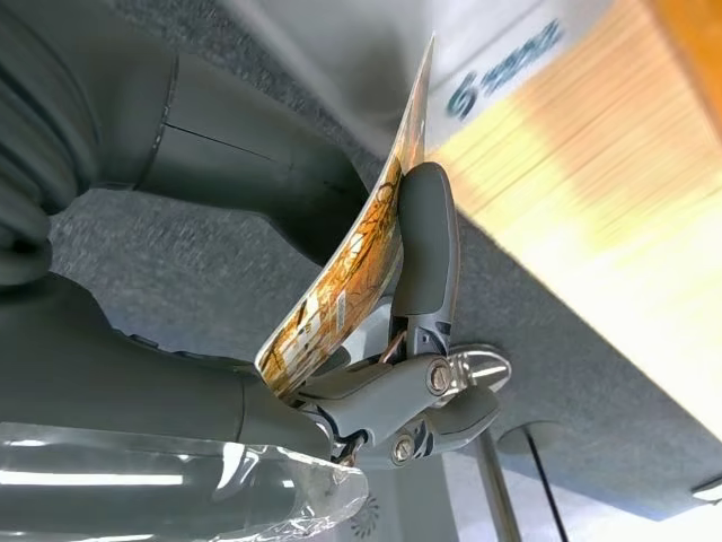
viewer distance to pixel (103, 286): 1.26 m
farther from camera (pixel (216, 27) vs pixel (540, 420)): pixel (540, 420)
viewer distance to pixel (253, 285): 1.30 m
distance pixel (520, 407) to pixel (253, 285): 1.22 m
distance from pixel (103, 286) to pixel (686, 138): 1.32 m
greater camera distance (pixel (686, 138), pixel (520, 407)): pixel (520, 407)
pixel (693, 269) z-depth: 0.25 m
